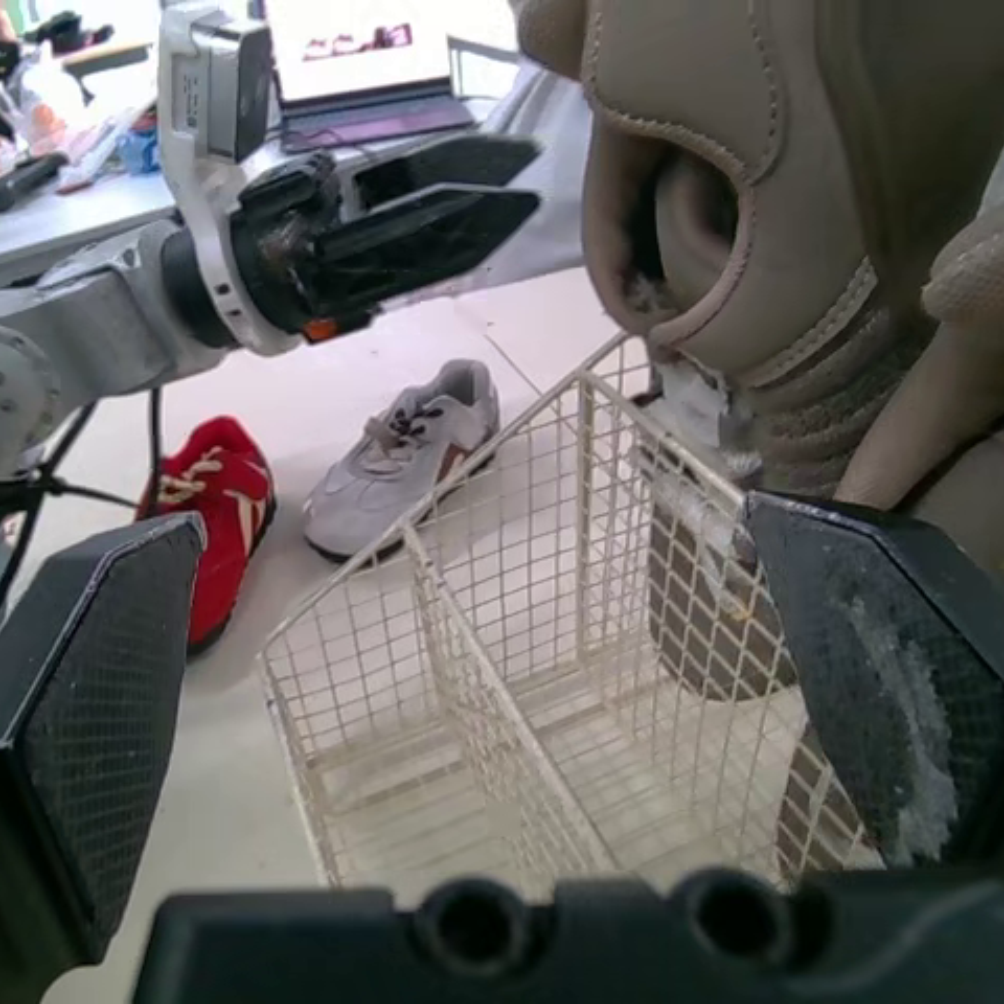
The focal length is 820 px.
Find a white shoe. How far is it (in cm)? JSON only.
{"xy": [436, 423], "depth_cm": 50.1}
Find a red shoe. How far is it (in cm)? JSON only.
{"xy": [218, 480], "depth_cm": 47.5}
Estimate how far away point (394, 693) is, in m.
0.408
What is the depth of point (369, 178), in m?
0.312
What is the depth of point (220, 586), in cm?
44.5
